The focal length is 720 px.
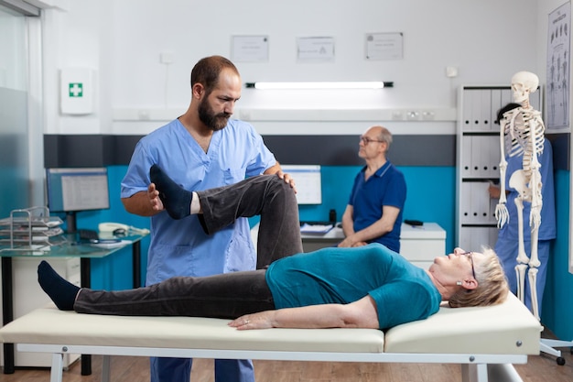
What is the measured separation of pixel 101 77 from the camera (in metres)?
4.56

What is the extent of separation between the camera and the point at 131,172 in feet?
8.27

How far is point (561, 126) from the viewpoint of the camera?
397 cm

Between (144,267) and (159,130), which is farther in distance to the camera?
(144,267)

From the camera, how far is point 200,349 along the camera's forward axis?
2057 millimetres

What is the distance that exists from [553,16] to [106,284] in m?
3.19

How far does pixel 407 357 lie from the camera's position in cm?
203

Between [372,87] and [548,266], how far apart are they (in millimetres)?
1559

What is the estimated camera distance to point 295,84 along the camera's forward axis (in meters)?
4.73

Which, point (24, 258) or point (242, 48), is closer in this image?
point (24, 258)

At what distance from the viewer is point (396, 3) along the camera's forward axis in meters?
4.68

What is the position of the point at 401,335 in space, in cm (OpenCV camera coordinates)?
(33, 41, 204)

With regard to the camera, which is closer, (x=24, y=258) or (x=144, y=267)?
(x=24, y=258)

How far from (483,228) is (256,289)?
2.63m

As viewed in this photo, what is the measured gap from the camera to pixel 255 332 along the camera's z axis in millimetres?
2059

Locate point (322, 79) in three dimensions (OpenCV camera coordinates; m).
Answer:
(0.24, -0.73, 4.74)

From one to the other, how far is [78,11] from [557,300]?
132 inches

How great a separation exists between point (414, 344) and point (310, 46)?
304 cm

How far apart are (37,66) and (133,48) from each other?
0.70 meters

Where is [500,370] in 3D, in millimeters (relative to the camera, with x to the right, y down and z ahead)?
(679, 570, 2291)

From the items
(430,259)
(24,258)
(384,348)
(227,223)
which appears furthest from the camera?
(430,259)

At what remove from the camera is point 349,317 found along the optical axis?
6.95ft

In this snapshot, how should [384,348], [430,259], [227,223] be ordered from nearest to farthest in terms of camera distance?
[384,348]
[227,223]
[430,259]
